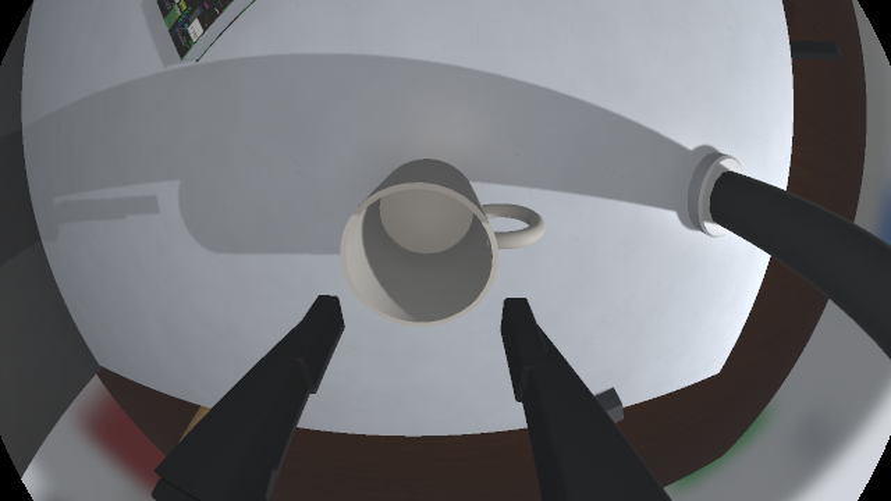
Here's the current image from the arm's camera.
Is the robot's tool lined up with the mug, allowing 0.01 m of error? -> No.
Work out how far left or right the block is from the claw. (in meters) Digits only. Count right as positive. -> 0.227
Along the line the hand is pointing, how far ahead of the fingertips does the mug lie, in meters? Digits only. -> 0.138
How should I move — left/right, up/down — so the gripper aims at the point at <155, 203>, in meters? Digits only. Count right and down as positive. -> (-0.319, -0.023)
